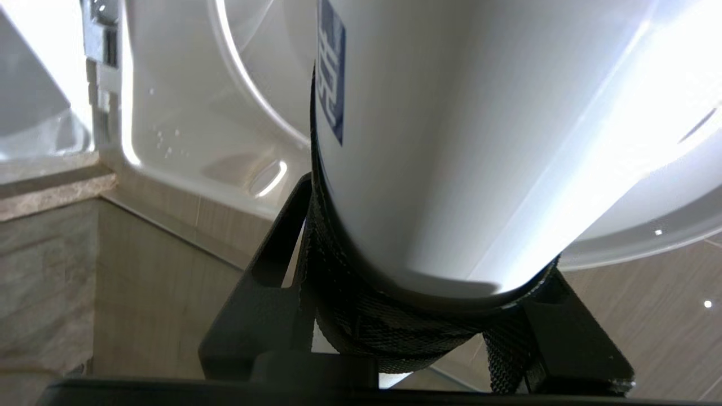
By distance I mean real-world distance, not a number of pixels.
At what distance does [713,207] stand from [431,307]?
0.23m

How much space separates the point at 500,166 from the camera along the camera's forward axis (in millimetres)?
51

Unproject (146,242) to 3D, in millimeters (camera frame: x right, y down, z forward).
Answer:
(-451, 80, 767)

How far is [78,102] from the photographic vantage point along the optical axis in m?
0.32

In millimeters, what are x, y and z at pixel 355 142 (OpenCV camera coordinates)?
(-1, -10, 59)

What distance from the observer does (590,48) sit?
0.133 feet

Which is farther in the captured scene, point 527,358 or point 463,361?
point 463,361

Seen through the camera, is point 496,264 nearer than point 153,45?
Yes

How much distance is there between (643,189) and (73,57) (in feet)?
1.41

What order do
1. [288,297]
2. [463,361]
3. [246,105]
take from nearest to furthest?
1. [288,297]
2. [246,105]
3. [463,361]

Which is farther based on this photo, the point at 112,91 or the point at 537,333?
the point at 112,91

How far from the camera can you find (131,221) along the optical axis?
761 mm

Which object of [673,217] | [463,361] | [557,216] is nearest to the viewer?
[557,216]

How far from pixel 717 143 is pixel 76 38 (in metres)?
0.45

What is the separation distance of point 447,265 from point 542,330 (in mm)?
28

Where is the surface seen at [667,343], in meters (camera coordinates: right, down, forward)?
(0.468, 0.211, 0.541)

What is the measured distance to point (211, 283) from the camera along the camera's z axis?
75.3 centimetres

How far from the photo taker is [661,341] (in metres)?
0.54

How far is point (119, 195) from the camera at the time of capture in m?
0.79

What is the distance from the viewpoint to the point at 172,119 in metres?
0.31

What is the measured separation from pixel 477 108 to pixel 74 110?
0.39 m

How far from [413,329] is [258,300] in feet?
0.12

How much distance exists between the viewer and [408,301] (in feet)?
0.24
